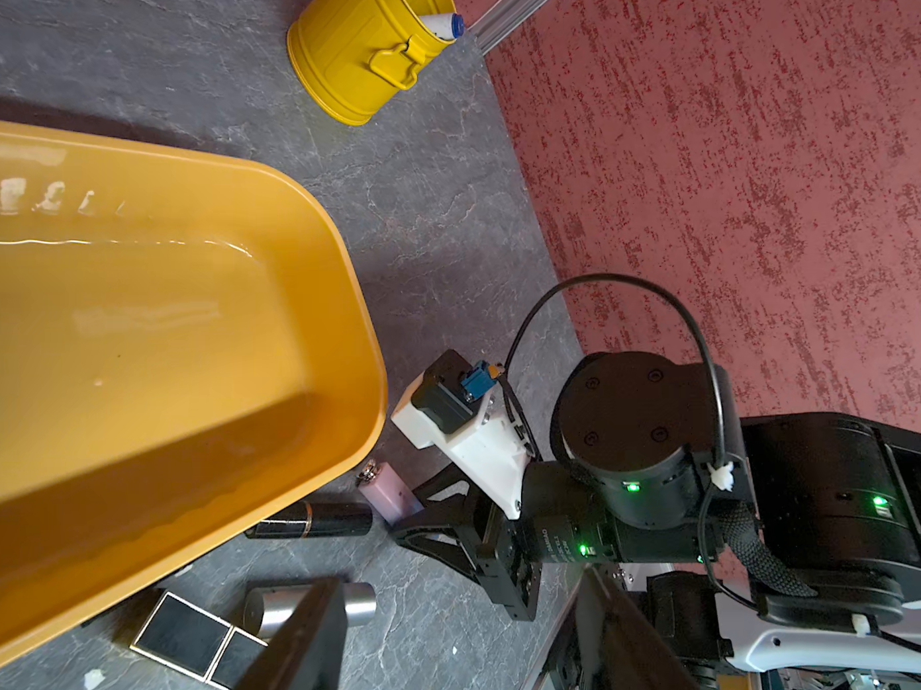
| wrist-cam vertical offset from the gripper axis to the black-and-gold square lipstick near (x=190, y=634) | 4.4 inches down |
| left or right from the fingertips to the black-and-gold square lipstick near (x=190, y=634) | left |
| the black-and-gold square lipstick near (x=190, y=634) forward distance from tips along the gripper's pointing direction | 2.5 inches |
